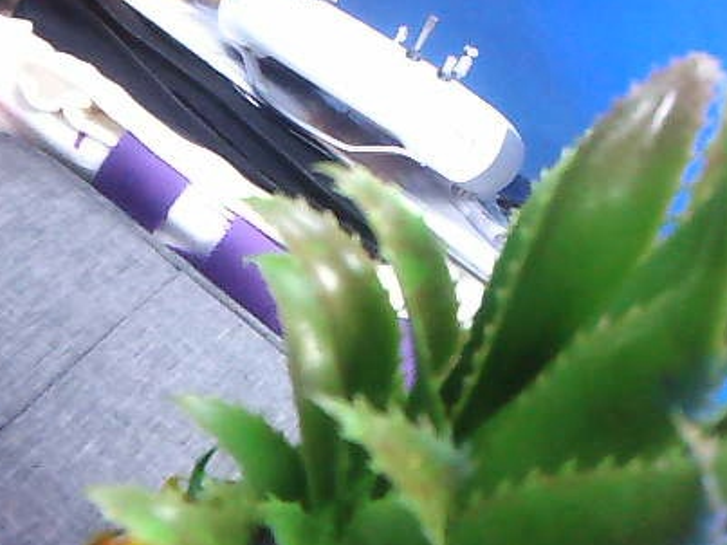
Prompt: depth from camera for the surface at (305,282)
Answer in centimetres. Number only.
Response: 10.5

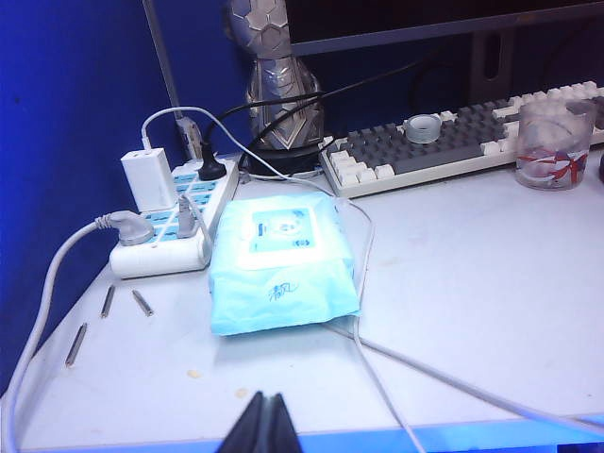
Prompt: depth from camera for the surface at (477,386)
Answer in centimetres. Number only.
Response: 28.3

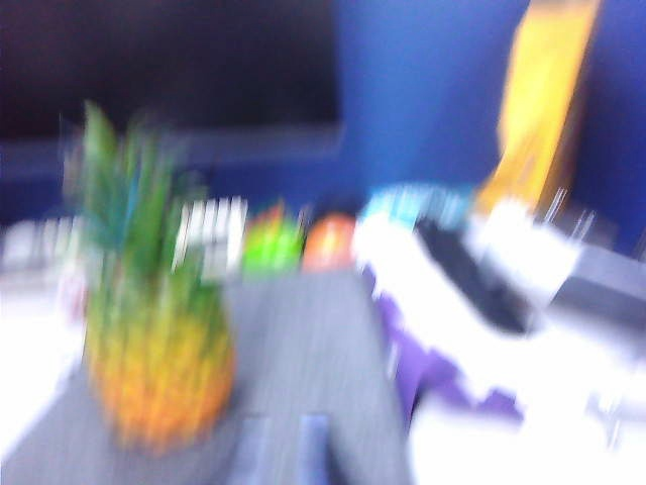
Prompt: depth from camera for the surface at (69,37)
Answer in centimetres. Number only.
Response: 56.3

